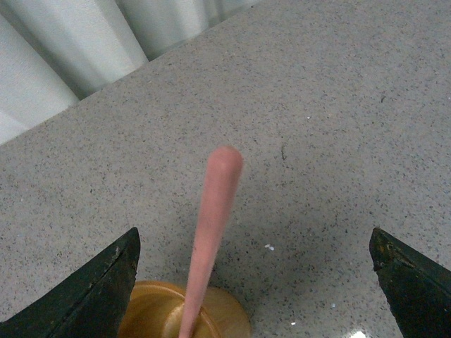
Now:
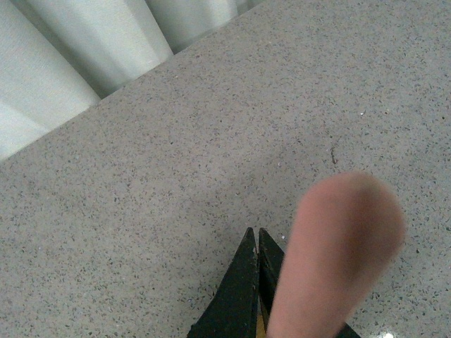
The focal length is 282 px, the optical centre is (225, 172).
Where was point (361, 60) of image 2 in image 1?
[310, 72]
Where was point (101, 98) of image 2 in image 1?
[79, 99]
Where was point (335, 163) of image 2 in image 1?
[284, 159]
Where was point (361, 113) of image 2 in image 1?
[308, 117]
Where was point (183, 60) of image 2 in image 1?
[157, 67]
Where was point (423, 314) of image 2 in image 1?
[348, 281]
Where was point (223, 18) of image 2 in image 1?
[194, 31]
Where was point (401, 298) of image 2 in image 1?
[332, 269]
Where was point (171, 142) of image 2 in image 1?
[143, 140]
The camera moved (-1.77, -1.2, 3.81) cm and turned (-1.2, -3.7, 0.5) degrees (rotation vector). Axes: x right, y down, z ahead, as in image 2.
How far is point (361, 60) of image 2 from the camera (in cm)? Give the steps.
In image 1: (310, 72)
Lens distortion: small
Without the rotation = (310, 72) rotated by (1.2, 3.7, -0.5) degrees = (330, 62)
Parallax in x = 330 - 361 = -31 px
Pixels from centre = 330 - 225 = 105 px
Depth = (focal length * move right - pixels from centre * move ahead) / parallax = (282 * (-1.77) - 105 * 3.81) / (-31) = (-499.14 - 400.05) / (-31) = -899.19 / (-31) = 29.0 cm
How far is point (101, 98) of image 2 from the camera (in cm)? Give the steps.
In image 1: (79, 99)
Lens distortion: small
Without the rotation = (79, 99) rotated by (1.2, 3.7, -0.5) degrees = (100, 96)
Parallax in y = 96 - 98 = -2 px, too small to triangulate
Depth by eye ≈ 36.6 cm
